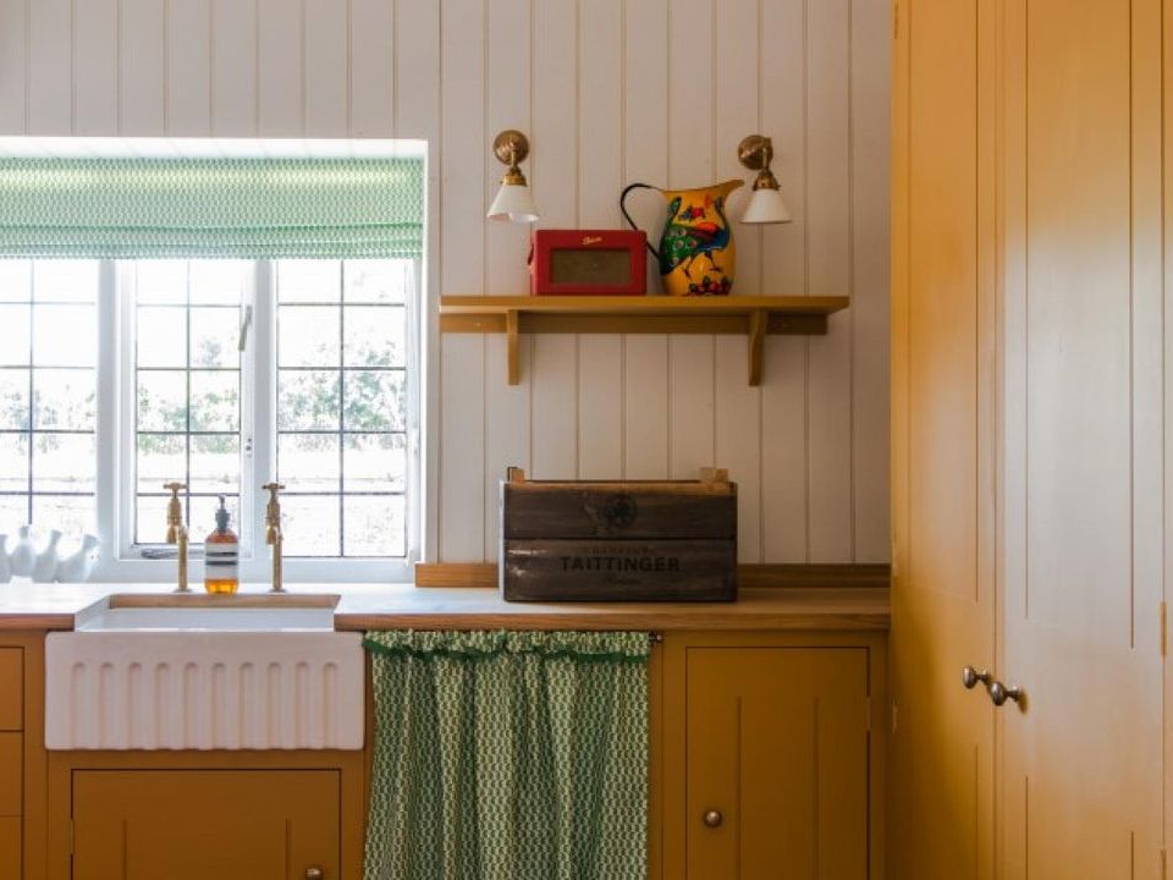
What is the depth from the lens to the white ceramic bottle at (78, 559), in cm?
281.1
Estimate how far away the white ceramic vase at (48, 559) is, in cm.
279.3
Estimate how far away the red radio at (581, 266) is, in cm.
248.8
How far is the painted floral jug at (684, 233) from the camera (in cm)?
251.8
